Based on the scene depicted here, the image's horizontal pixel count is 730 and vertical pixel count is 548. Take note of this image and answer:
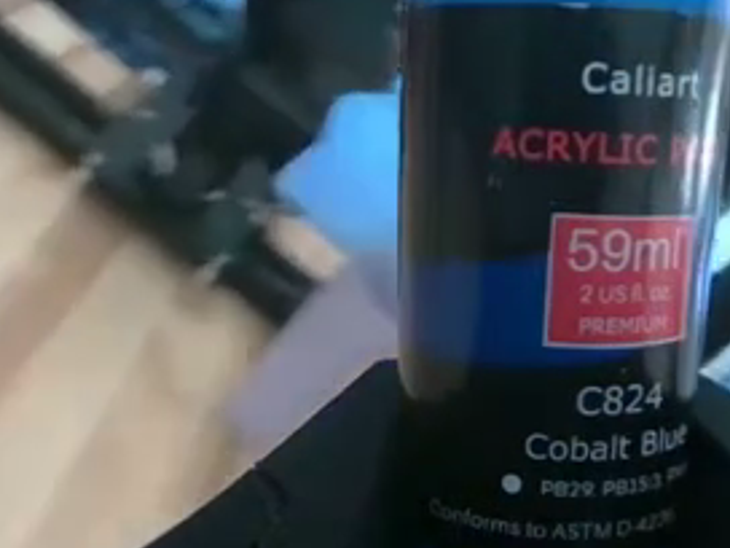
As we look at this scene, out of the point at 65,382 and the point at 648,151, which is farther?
the point at 65,382

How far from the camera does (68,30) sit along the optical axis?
75.8 cm

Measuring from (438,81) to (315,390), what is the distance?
18.35 inches

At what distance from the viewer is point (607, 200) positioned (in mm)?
76

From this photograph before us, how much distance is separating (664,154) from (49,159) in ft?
1.936

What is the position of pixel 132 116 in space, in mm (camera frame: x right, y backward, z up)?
(-168, -659, 116)

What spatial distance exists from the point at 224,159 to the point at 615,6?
566mm

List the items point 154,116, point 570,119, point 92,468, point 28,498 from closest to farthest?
point 570,119 < point 28,498 < point 92,468 < point 154,116

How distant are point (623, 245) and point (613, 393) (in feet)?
0.045

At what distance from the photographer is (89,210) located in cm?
60.5

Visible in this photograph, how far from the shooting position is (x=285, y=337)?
0.548 meters

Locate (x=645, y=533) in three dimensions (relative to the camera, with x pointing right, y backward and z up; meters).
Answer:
(0.028, -0.083, -0.025)

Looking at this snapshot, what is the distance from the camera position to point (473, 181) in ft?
0.259

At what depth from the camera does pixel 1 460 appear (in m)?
0.420

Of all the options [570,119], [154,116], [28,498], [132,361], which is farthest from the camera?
[154,116]

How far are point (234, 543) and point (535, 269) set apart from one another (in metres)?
0.034

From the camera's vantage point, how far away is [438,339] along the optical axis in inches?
3.33

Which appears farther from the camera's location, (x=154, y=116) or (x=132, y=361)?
(x=154, y=116)

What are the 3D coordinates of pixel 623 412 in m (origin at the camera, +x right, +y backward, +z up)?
(0.024, -0.080, -0.013)

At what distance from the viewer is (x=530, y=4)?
7.3cm

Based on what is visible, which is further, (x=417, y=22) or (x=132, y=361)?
(x=132, y=361)

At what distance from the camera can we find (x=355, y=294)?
1.663ft
